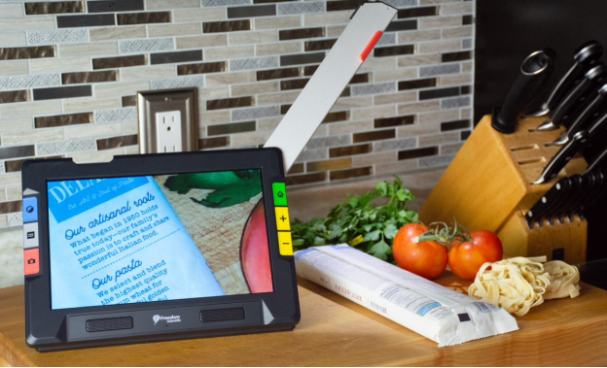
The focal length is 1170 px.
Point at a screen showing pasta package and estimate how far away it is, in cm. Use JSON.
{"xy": [157, 248], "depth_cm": 109.7}
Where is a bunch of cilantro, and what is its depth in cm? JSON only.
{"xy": [361, 221], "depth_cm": 134.0}
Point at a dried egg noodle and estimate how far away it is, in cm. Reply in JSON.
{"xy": [524, 284], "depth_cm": 114.2}
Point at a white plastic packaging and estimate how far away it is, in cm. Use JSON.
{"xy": [404, 296], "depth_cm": 111.0}
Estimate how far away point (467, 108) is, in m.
1.571
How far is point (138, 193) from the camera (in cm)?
110.6
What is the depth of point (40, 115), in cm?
128.6
